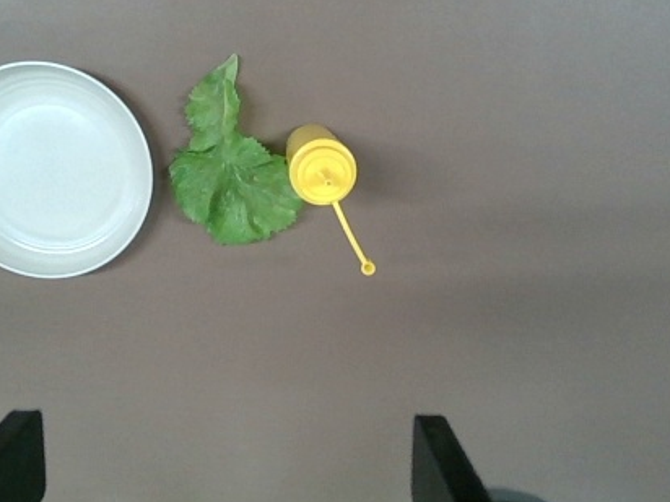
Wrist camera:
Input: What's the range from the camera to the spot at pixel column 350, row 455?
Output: 673 millimeters.
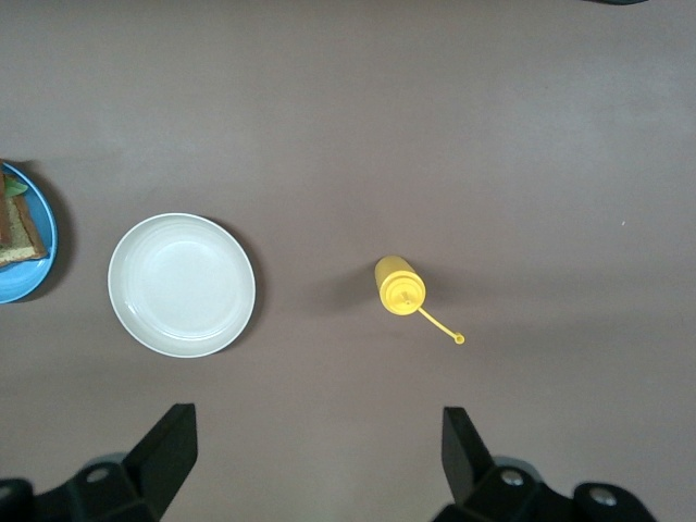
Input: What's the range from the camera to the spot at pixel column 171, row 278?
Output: 577 millimeters.
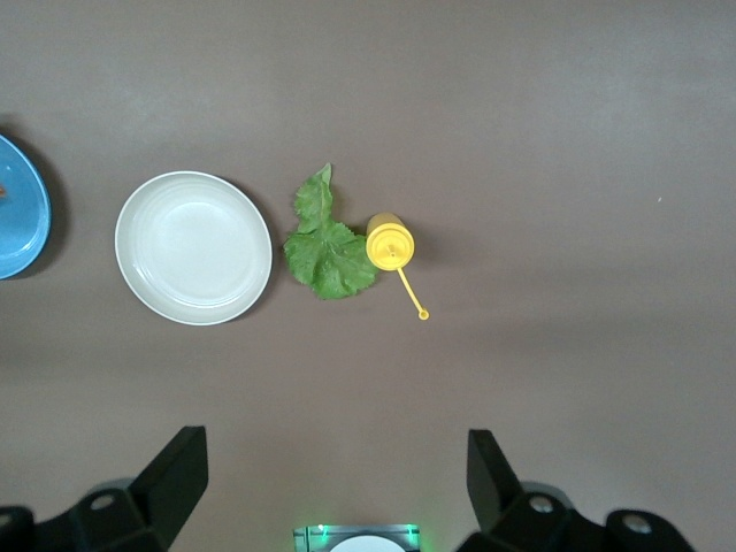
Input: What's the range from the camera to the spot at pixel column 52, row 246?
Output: 585 millimeters.
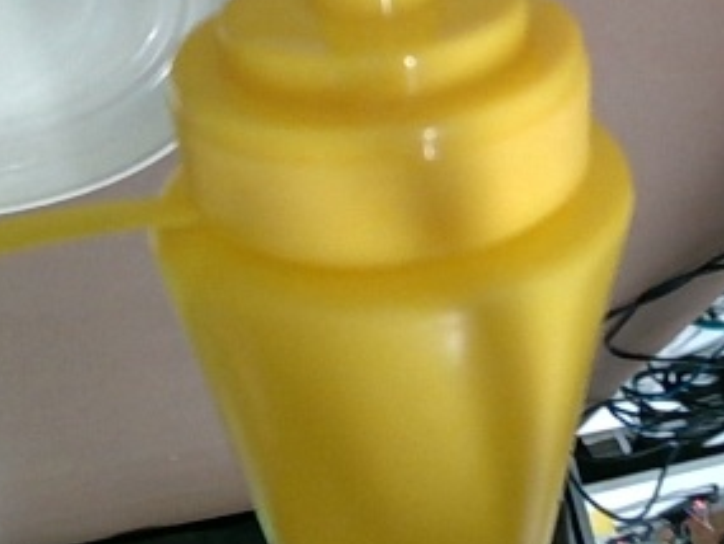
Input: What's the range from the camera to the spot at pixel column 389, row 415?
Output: 84 millimeters.
